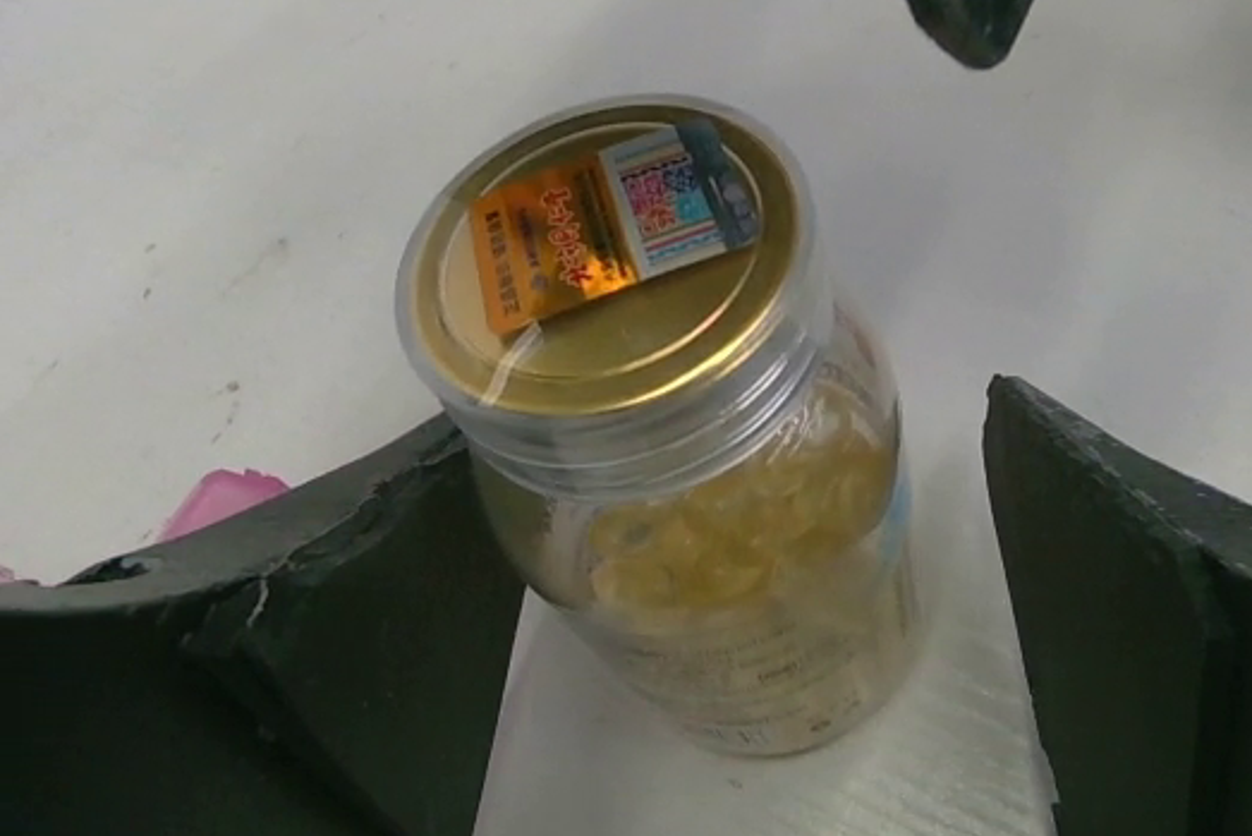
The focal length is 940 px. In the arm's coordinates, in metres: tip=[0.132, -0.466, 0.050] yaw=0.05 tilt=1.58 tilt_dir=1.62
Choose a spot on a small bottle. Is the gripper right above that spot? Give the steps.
Small bottle: at (642, 348)
Going straight down, the gripper lands at: (787, 486)
Gap right in the image ≈ 0.000 m
Gap up in the image ≈ -0.036 m (as if seen from straight overhead; perspective puts the point's pixel above the landing spot)
Image right, in the arm's axes = (cos(yaw), sin(yaw)) = (cos(0.05), sin(0.05)) = (0.999, 0.050)
Image up, in the arm's axes = (-sin(yaw), cos(yaw)) = (-0.050, 0.999)
Move = gap right · image right + gap up · image up = 0.000 · (0.999, 0.050) + (-0.036) · (-0.050, 0.999) = (0.002, -0.036) m
New position = tip + move = (0.132, -0.466) + (0.002, -0.036) = (0.134, -0.502) m
Distance to move = √(0.002² + (-0.036)²) = 0.036 m
Lined up (within 0.02 m)? 0.036 ≥ 0.02, so no
